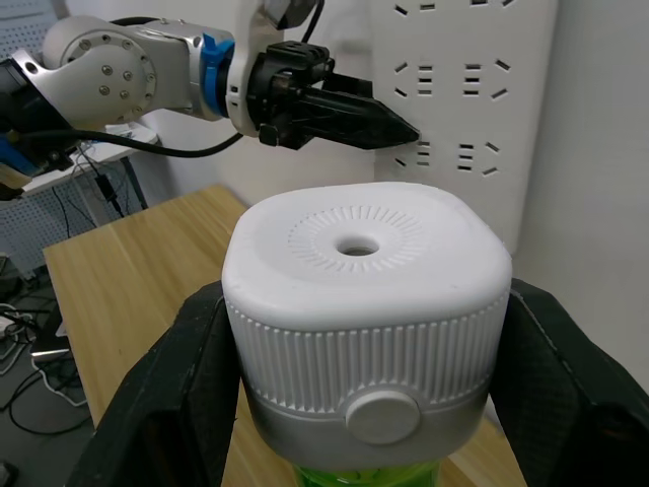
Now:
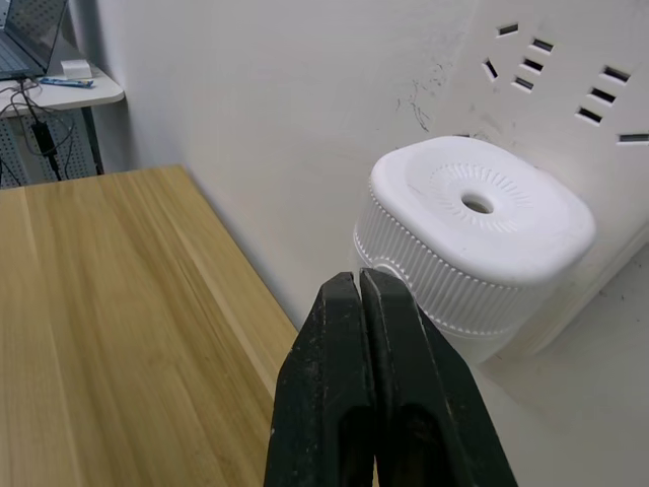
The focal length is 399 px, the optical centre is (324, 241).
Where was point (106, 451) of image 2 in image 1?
hidden
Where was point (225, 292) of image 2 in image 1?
hidden
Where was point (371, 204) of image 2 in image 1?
moved
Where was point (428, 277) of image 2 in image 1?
moved
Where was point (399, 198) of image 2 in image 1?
moved
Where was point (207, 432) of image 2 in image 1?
hidden
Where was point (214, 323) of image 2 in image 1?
hidden
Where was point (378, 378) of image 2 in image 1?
on the gripper
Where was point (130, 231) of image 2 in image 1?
[194, 239]
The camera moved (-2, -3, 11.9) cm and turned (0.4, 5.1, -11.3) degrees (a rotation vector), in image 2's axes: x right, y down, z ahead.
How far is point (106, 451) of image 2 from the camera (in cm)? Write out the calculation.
Same point in image 1: hidden, so can't triangulate
Depth ≈ 25.5 cm
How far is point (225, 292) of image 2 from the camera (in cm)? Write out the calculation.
Same point in image 1: hidden, so can't triangulate
Depth ≈ 38.0 cm
